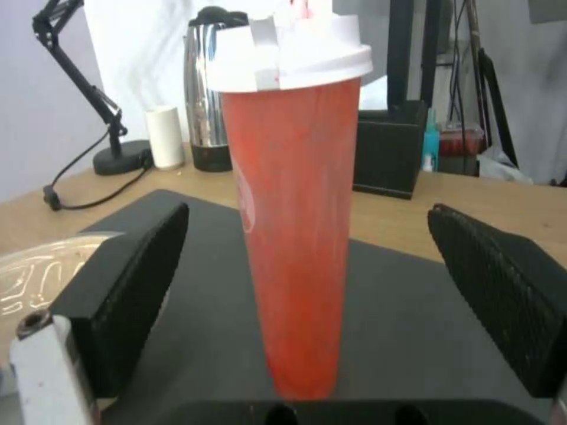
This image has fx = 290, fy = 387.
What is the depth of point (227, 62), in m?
0.129
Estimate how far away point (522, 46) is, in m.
2.282
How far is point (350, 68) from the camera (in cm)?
12.6
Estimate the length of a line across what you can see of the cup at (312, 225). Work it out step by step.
Physical size: about 17.7 cm
Edges: (291, 71), (334, 386)
Size in pixels = sqrt((334 - 291)^2 + (386 - 71)^2) = 318 px
